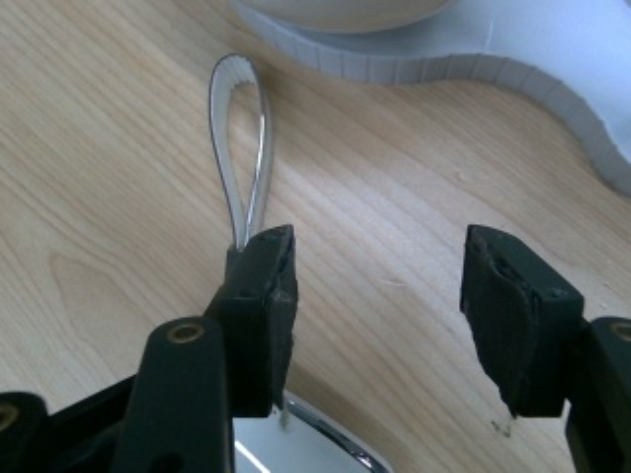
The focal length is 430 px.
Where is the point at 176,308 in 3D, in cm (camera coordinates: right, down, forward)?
(-5.0, 2.6, 16.0)

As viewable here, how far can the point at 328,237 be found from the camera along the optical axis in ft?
0.523

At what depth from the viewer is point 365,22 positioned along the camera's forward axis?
126mm

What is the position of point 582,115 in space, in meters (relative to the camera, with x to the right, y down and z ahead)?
(0.097, -0.044, 0.148)

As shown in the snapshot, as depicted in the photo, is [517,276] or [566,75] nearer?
[517,276]

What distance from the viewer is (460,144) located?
0.161m

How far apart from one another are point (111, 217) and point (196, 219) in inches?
1.32

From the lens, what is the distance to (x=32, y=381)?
0.528 ft

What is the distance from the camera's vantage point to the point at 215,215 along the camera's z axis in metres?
0.166

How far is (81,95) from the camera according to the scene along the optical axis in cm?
18.4

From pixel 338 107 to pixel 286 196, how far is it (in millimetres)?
41

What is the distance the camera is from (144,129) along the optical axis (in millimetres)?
177

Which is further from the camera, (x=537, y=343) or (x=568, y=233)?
(x=568, y=233)

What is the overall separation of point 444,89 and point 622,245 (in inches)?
3.46

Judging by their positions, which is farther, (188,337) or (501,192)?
(501,192)

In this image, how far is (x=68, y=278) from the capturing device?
0.550 feet

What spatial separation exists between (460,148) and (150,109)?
12.5 cm
